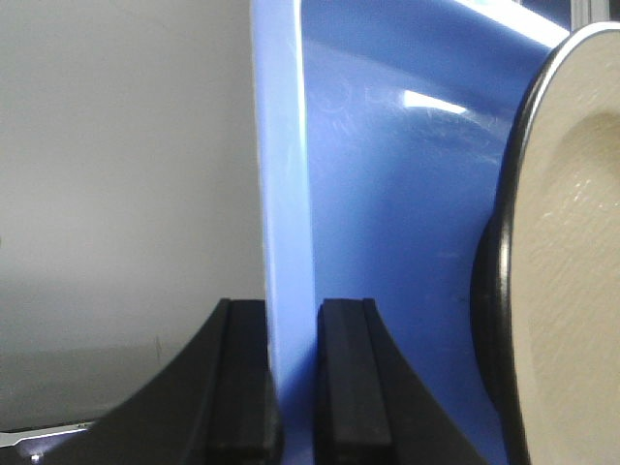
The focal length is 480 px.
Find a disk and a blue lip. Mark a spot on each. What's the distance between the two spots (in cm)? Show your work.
Disk: pixel (573, 251), depth: about 20.9 cm
Blue lip: pixel (286, 175), depth: about 11.1 cm
Gap across the image: about 12.4 cm
Depth gap = 20.9 - 11.1 = 9.8 cm
Straight-line distance = sqrt(gap across the image^2 + depth gap^2) = sqrt(12.4^2 + 9.8^2) = 15.8 cm
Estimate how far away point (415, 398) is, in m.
0.076
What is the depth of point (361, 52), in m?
0.204
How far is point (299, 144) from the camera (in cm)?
11.5
